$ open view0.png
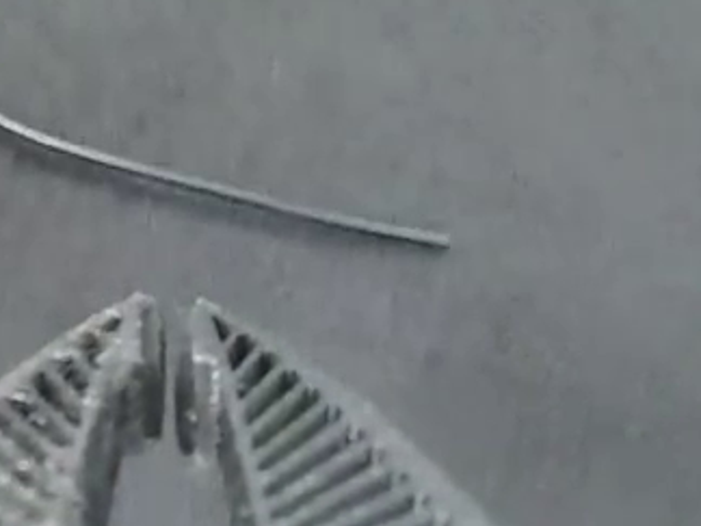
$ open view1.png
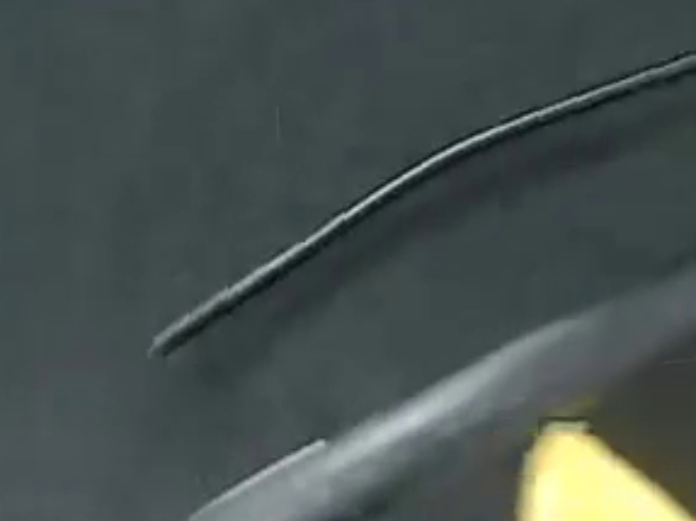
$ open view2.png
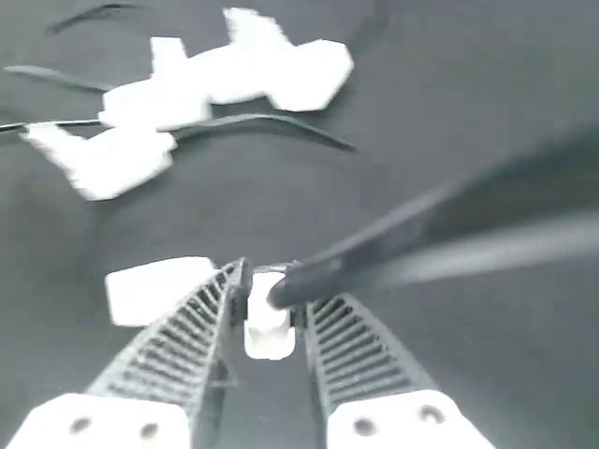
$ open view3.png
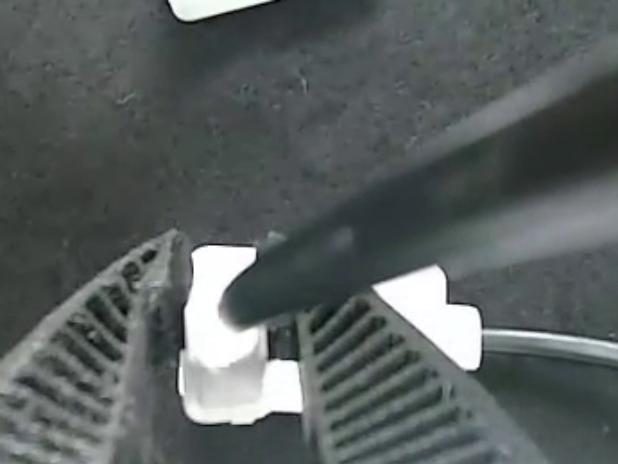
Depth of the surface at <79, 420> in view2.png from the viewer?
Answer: roughly 2.9 inches
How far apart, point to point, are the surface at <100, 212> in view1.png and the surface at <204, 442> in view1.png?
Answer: roughly 1.8 inches
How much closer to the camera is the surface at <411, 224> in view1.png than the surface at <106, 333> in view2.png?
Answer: 2.0 inches
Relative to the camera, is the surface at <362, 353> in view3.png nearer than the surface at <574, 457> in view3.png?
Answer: yep
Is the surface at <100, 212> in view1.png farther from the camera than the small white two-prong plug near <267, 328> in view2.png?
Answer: yep
